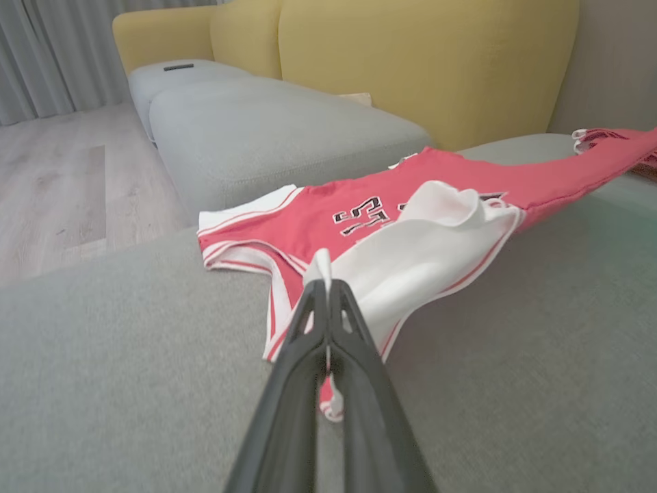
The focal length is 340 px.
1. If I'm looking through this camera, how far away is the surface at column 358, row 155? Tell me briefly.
Looks like 70.4 cm.
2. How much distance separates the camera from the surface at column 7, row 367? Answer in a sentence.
Its depth is about 23.7 cm.
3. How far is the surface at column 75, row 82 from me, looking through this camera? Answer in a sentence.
It's about 286.4 cm away.
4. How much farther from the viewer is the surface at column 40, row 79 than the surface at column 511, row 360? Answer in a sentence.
Depth difference is 250.1 cm.
